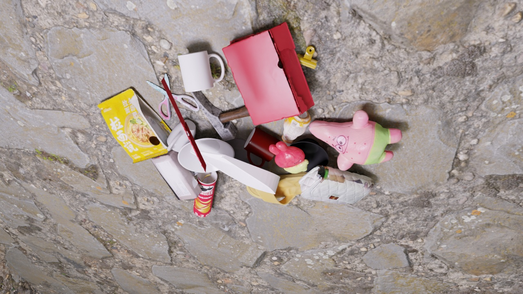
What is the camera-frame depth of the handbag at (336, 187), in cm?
110.7
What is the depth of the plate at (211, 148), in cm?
117.2
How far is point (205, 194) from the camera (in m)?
1.32
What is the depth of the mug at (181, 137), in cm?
113.8
